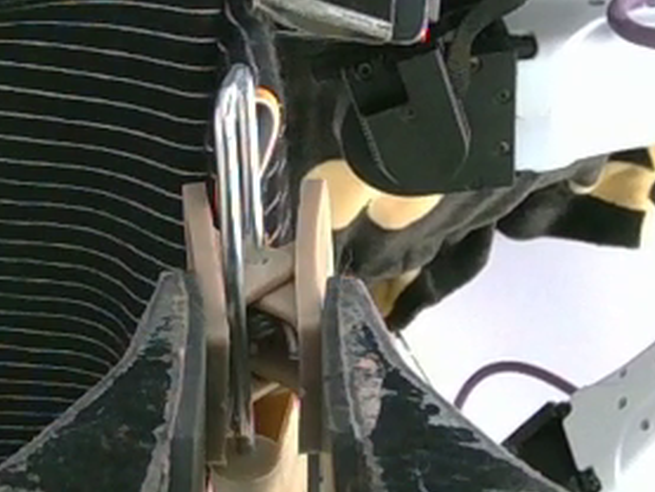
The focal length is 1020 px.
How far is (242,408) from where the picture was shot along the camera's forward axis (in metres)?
0.132

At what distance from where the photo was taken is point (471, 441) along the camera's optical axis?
8.9 cm

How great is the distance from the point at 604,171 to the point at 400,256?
171mm

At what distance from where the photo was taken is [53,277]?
0.704 ft

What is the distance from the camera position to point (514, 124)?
370 mm

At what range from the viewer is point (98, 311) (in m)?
0.217

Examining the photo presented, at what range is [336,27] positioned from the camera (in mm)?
226

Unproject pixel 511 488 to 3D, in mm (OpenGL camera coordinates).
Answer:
(14, -18, -78)

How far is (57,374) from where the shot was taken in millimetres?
226

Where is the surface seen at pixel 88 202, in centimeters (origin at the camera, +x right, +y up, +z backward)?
(-4.9, 0.9, -20.5)

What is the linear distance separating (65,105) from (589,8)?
0.236m

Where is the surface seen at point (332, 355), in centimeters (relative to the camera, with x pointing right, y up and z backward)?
(0.0, -1.2, -11.1)

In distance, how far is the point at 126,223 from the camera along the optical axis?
20.7cm

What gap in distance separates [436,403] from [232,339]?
1.70 inches

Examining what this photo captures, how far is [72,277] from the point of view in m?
0.215

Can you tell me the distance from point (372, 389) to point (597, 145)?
0.991 ft
